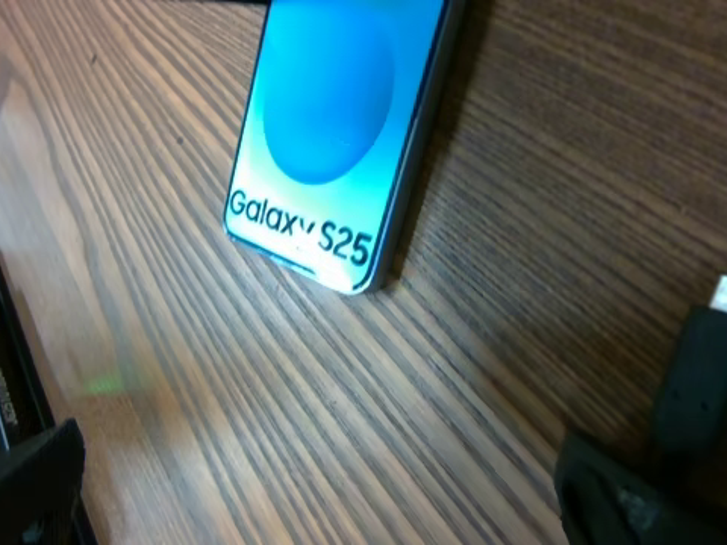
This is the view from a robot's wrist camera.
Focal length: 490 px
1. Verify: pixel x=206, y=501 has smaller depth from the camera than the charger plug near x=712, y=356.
No
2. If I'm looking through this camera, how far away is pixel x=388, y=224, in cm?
12.8
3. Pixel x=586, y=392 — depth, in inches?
4.1
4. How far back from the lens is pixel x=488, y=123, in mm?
119
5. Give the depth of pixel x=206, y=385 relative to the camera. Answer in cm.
18.3
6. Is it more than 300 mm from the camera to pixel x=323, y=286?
No
